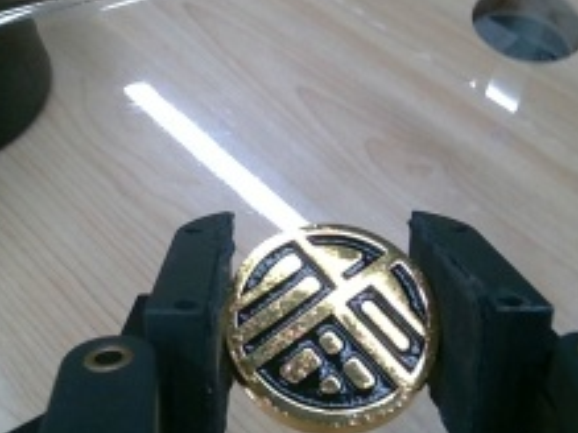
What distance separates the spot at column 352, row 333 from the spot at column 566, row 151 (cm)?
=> 17.9 cm
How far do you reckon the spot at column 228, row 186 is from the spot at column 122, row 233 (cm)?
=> 4.3 cm
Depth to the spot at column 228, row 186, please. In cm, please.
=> 21.9 cm
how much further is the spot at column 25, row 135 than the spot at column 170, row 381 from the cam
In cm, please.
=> 16.0 cm
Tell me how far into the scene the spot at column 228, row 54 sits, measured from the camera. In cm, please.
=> 25.4 cm
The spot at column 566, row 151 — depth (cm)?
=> 22.8 cm
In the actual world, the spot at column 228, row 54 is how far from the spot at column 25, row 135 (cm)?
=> 9.3 cm
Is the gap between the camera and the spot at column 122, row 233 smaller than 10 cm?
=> No
